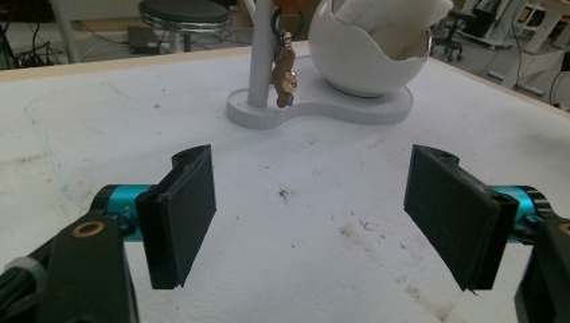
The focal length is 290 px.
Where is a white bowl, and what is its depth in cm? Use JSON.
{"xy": [351, 61], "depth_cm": 29.8}
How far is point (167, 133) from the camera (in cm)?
24.9
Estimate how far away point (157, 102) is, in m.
0.285
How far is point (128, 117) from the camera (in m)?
0.258
